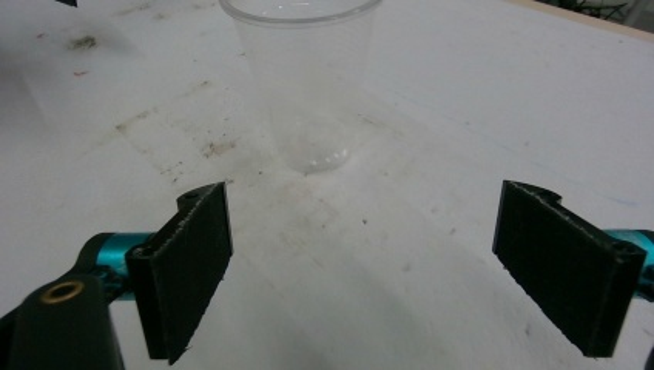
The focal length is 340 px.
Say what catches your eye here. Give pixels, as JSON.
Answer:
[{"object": "clear cup", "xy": [303, 82]}]

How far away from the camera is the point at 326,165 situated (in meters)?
0.198

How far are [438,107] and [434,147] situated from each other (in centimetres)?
4.2

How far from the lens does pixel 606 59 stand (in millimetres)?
268

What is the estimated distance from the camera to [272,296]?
0.499 ft

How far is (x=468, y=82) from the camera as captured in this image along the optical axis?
252 millimetres

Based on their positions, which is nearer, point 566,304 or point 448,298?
point 566,304

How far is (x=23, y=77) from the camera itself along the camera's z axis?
268mm

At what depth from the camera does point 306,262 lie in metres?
0.162

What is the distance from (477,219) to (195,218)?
0.146 m

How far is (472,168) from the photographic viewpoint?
19.8cm

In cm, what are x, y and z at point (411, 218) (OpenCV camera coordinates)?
(4.4, 1.8, 17.7)

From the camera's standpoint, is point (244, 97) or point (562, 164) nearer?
point (562, 164)

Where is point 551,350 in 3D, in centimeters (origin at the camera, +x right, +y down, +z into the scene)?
(9.1, 6.8, 13.5)

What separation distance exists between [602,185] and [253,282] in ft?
0.646

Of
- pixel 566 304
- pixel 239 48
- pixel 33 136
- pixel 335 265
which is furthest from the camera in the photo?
pixel 239 48

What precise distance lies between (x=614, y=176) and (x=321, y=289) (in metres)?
0.180

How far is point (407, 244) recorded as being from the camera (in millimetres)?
167
